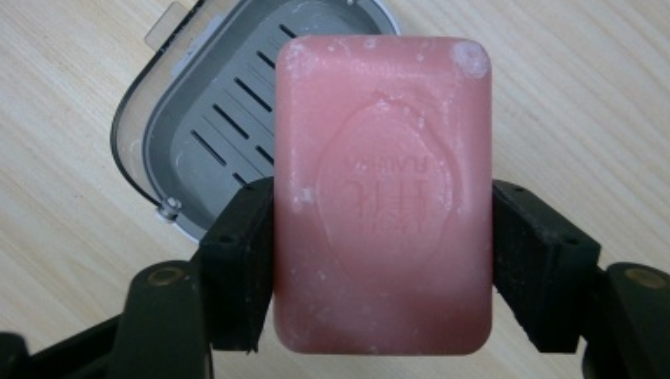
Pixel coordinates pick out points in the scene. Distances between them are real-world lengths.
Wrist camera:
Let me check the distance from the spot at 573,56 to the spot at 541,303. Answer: 7.1 in
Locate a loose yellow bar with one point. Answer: can't see any loose yellow bar
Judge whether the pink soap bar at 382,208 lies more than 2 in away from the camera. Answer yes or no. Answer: yes
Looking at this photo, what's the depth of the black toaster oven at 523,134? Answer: not found
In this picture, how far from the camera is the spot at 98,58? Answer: 8.2 in
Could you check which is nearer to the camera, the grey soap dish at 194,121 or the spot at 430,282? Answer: the spot at 430,282
